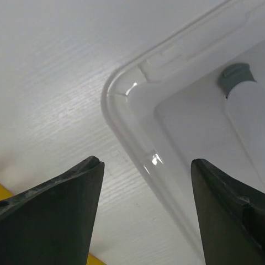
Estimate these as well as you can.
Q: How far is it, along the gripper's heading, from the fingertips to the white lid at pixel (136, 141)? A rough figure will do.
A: 5 cm.
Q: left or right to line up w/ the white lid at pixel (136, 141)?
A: Left.
